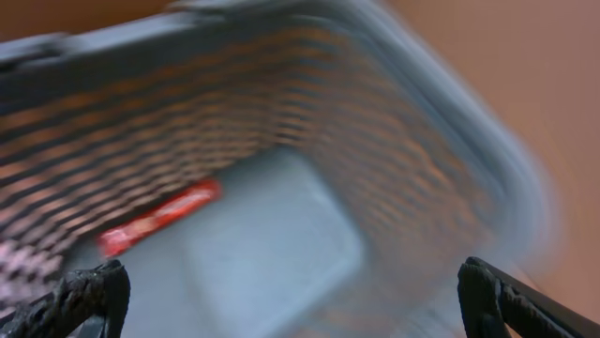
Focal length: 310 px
the basket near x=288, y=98 horizontal side vs hand ... left
gripper advance needed to reach the basket ... 12 inches
